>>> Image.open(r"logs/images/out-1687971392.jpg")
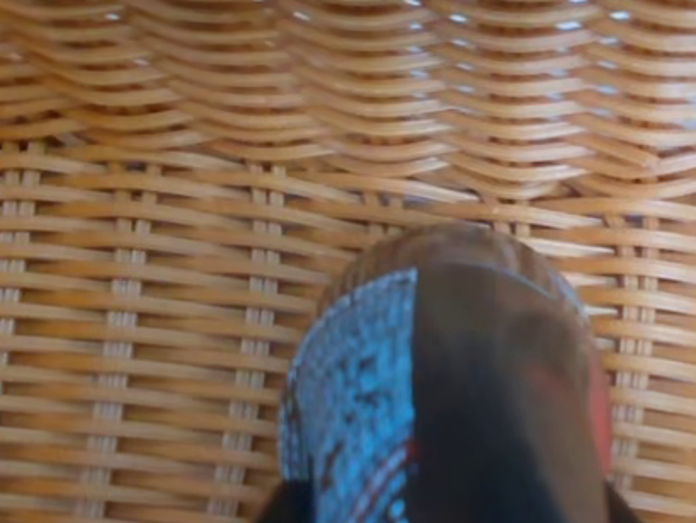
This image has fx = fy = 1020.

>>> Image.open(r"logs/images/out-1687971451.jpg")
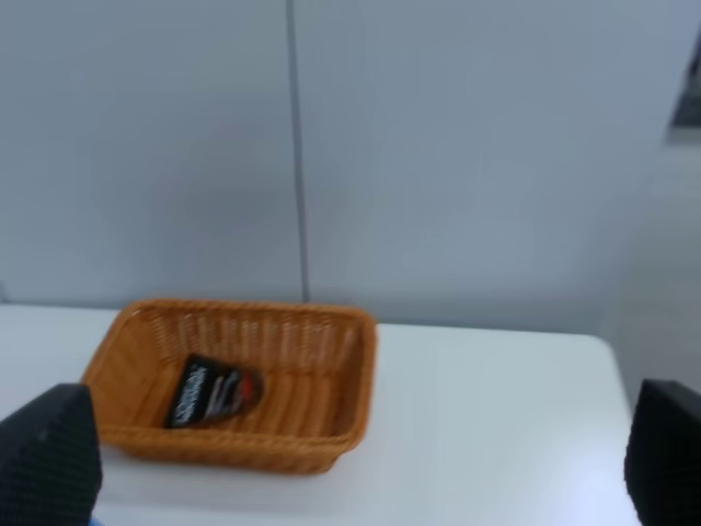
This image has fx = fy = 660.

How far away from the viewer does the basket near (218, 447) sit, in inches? 24.5 inches
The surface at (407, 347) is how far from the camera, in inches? 33.1 inches
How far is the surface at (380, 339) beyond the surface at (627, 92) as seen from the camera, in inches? 7.1 inches
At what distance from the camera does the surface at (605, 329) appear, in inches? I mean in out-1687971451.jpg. 37.3 inches
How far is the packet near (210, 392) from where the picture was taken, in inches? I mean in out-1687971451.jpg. 25.9 inches
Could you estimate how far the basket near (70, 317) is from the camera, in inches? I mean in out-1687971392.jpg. 7.7 inches
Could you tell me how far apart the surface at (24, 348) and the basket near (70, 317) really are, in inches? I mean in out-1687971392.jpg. 0.4 inches
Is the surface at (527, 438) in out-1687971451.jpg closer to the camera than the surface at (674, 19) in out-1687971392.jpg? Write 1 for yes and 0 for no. 0
